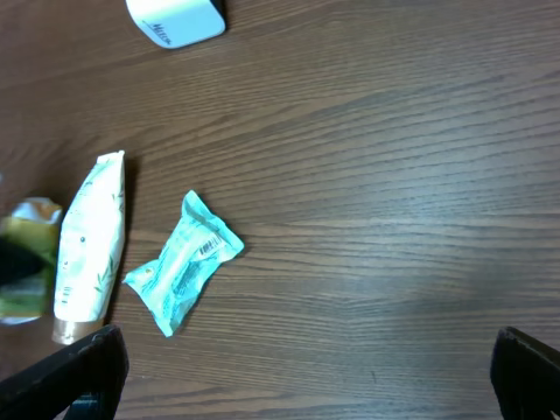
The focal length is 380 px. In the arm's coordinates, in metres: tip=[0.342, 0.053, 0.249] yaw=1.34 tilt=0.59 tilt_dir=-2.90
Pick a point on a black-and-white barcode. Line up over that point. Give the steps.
Black-and-white barcode: pixel (210, 246)
Spot straight below the gripper: (391, 271)
Offset right in the image ≈ -0.170 m
Offset up in the image ≈ 0.022 m
Image right, in the arm's axes = (cos(yaw), sin(yaw)) = (cos(1.34), sin(1.34)) = (0.229, 0.973)
Image up, in the arm's axes = (-sin(yaw), cos(yaw)) = (-0.973, 0.229)
Move = offset right × image right + offset up × image up = -0.170 × (0.229, 0.973) + 0.022 × (-0.973, 0.229) = (-0.060, -0.160) m
Target = tip + move = (0.342, 0.053) + (-0.060, -0.160) = (0.282, -0.107) m
Distance to move = √((-0.060)² + (-0.160)²) = 0.171 m
Lined up already (within 0.02 m)? 0.171 ≥ 0.02, so no
